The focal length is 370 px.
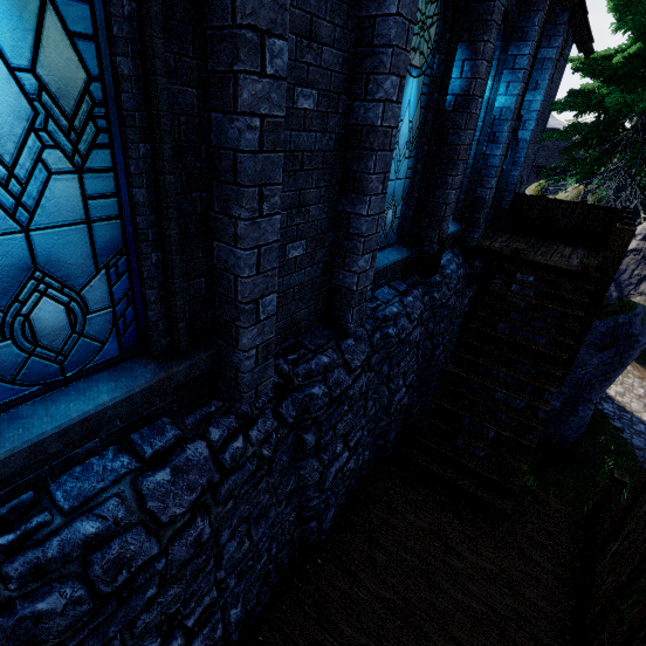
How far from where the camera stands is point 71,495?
2.72 meters

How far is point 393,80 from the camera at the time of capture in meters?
3.85

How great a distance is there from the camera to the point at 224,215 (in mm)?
2950

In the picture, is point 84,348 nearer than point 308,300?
Yes

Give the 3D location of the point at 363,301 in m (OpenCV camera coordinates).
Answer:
(0.55, -0.31, 5.17)

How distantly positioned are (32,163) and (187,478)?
2595mm

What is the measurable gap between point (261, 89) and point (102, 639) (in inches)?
162

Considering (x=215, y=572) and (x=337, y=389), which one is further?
(x=337, y=389)

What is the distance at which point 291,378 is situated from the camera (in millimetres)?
4543

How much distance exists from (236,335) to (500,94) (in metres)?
8.44

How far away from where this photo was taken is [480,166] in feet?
28.8

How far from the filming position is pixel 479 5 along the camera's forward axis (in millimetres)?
5492

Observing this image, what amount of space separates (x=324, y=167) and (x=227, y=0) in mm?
1987

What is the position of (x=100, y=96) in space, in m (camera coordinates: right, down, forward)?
(-1.36, -1.38, 2.17)

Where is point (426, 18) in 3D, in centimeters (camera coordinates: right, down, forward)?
(138, -408, 490)

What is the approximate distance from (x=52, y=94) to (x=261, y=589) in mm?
5410

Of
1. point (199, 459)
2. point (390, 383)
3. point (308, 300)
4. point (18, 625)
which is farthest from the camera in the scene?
point (390, 383)

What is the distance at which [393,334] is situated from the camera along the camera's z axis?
6.19m

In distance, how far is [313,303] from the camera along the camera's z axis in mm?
4942

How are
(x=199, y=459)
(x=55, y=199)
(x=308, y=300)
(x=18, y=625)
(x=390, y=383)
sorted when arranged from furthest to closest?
(x=390, y=383) → (x=308, y=300) → (x=199, y=459) → (x=18, y=625) → (x=55, y=199)

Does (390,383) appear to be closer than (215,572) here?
No

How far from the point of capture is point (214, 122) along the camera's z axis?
2668 mm

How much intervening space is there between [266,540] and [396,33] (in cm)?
571
